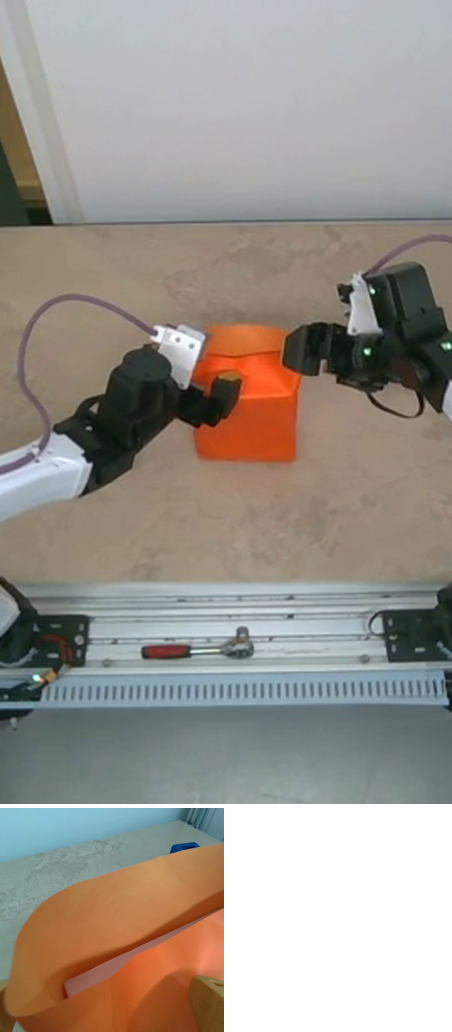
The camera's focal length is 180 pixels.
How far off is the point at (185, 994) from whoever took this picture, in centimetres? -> 9.9 centimeters
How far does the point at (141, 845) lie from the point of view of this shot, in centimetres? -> 51.8 centimeters
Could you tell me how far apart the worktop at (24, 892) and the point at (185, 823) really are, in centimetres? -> 58.5 centimeters
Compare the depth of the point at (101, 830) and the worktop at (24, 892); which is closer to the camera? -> the worktop at (24, 892)
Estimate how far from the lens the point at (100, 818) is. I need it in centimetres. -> 54.7 centimeters
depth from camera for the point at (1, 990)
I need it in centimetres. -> 7.6 centimeters
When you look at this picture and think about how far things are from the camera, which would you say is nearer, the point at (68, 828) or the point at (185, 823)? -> the point at (68, 828)
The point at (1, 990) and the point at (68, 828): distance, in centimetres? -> 53.3 centimeters
